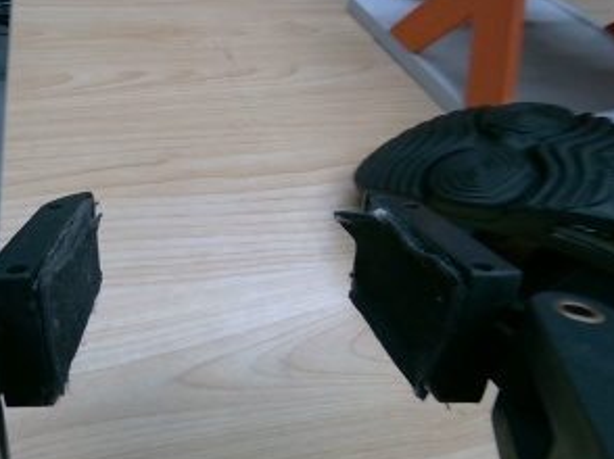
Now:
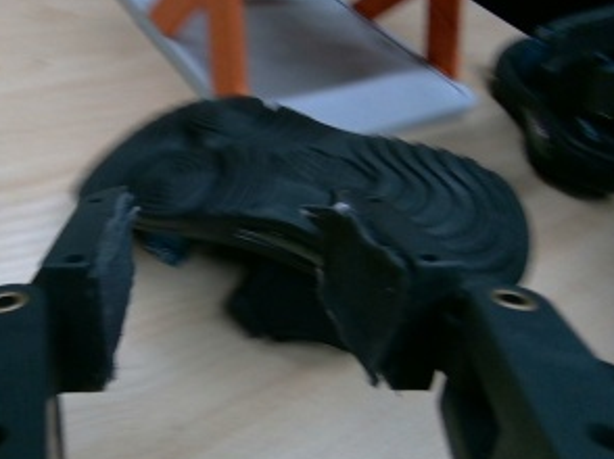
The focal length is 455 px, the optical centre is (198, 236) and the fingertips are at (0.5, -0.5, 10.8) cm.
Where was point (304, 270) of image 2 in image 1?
out of view
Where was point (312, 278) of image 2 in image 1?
out of view
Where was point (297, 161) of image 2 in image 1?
out of view
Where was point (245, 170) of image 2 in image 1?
[563, 168]
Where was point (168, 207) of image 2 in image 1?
[481, 196]
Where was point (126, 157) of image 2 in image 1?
[405, 151]
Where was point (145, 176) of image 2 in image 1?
[445, 167]
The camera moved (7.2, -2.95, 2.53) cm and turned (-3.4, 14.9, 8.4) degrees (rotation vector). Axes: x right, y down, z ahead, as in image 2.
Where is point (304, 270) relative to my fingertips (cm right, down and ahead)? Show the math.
In image 1: out of view, so can't triangulate
Estimated depth ≈ 18.2 cm
Right of the camera = (x - centre x) * depth / focal length = (304 - 198) * 18.2 / 455 = 4.2 cm
Down from the camera = (y - centre y) * depth / focal length = (270 - 236) * 18.2 / 455 = 1.4 cm
From the fingertips = (right, down, depth) - fingertips = (4.2, 1.4, 18.2) - (0.5, -0.5, 10.8) = (3.7, 1.9, 7.4) cm
Between the fingers? no
